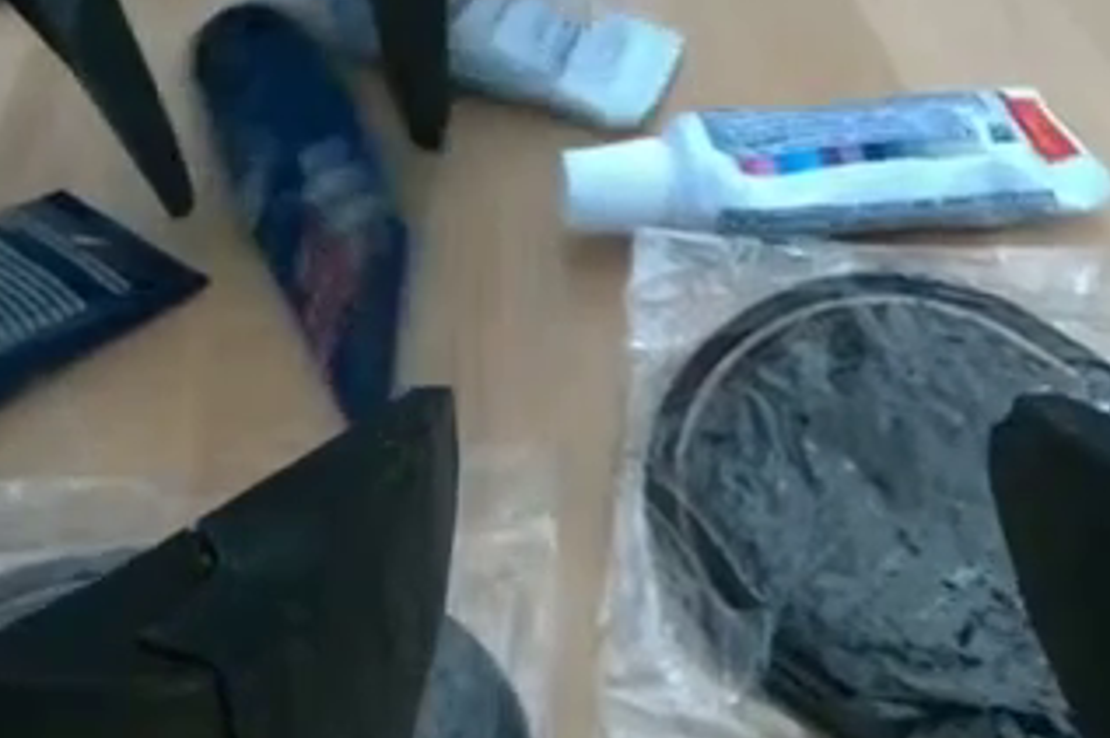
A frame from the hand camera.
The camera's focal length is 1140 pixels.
Prompt: In the real world, how long is the white tube @ column 961, row 159?
Response: 10.1 centimetres

Prompt: What's the camera depth reading for the white tube @ column 961, row 159?
Response: 21.2 centimetres

